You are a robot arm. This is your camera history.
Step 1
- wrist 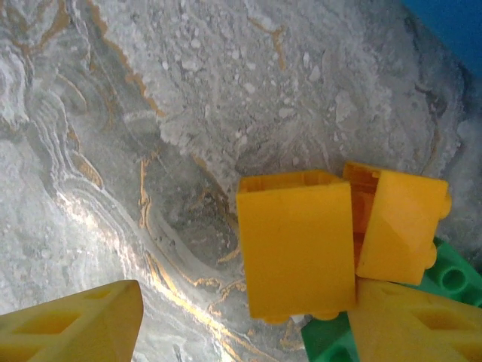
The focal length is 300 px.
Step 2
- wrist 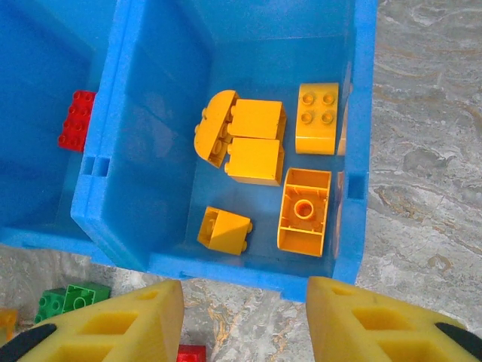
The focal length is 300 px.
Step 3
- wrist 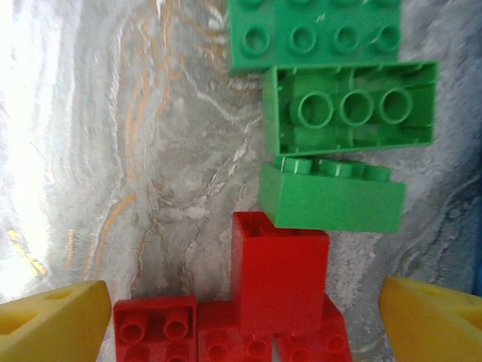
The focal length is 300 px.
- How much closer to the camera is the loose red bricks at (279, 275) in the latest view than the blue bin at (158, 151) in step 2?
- 11 cm
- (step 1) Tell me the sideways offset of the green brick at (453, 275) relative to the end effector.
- right 7 cm
